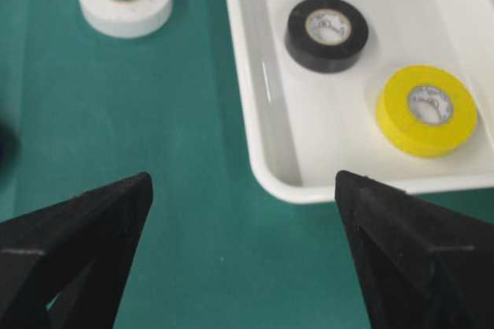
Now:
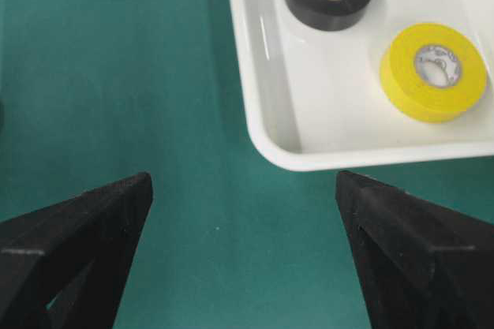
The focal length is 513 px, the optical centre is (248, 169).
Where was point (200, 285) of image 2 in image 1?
[205, 313]
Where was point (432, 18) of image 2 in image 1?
[424, 61]
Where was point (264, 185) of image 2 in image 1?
[266, 217]
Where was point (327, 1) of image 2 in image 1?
[324, 46]
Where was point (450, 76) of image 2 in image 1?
[442, 114]
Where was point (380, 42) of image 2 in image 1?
[376, 83]
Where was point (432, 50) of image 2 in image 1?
[424, 90]
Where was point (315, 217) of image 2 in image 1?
[315, 248]
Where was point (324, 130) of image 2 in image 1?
[323, 165]
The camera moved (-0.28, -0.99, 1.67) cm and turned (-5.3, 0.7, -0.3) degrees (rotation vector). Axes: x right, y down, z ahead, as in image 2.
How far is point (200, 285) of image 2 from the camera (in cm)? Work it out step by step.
Same point in image 1: (205, 313)
Lens distortion: small
Corrected for the turn = (205, 313) rotated by (5.3, -0.7, 0.3) degrees = (199, 263)
Shift in y = 263 - 285 = -22 px
Pixels from centre = 263 - 169 = 94 px
Depth = (focal length * move down - pixels from centre * move ahead) / shift = (513 * (-0.99) - 94 * 1.67) / (-22) = (-507.87 - 156.98) / (-22) = -664.85 / (-22) = 30.2 cm
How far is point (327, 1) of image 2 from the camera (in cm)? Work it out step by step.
Same point in image 1: (324, 46)
Lens distortion: small
Corrected for the turn = (324, 46) rotated by (5.3, -0.7, 0.3) degrees = (320, -5)
Shift in x = 320 - 327 = -7 px, too small to triangulate
Depth by eye: about 37.8 cm
